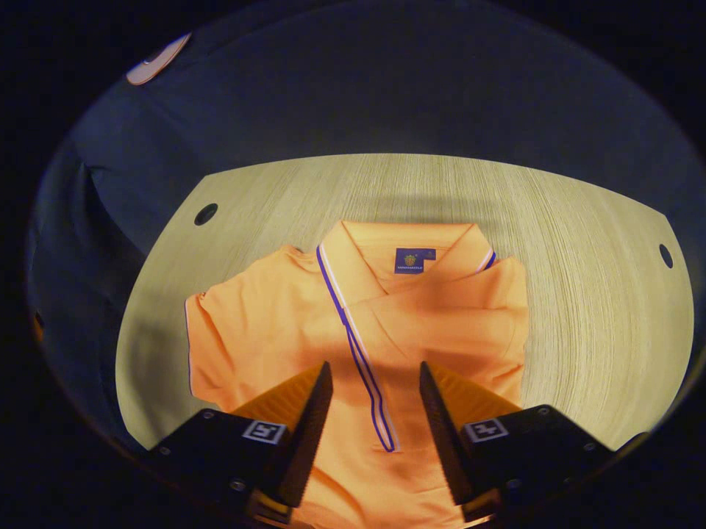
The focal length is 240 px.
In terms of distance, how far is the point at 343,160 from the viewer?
353mm

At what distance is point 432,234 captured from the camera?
9.61 inches

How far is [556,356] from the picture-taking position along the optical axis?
15.1 centimetres

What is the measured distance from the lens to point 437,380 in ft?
0.39

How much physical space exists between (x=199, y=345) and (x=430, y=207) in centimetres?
33.3

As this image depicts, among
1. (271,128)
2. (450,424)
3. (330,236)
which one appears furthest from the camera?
(271,128)

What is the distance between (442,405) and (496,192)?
0.31m

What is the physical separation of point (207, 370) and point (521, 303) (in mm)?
339

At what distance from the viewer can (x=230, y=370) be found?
0.20 meters

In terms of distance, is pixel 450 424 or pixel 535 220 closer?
pixel 450 424

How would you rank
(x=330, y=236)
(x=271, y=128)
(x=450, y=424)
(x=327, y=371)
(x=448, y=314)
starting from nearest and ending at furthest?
(x=450, y=424) < (x=327, y=371) < (x=448, y=314) < (x=330, y=236) < (x=271, y=128)

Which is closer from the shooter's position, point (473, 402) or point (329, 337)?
point (473, 402)

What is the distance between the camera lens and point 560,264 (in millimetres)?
199

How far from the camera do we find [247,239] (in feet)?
0.98

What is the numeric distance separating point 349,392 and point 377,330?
0.07 meters

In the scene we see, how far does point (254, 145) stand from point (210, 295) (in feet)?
1.04

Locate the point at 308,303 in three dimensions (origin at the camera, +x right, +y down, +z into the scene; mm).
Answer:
(-44, 42, 224)

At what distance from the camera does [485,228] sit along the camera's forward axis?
0.24 meters

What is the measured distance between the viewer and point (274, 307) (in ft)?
0.74

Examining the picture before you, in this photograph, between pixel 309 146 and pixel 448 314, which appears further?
pixel 309 146

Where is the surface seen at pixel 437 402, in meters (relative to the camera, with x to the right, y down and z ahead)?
(0.042, 0.081, 0.095)

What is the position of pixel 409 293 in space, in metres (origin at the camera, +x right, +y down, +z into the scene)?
(0.053, 0.031, 0.213)

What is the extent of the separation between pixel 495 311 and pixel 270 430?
20.2 cm
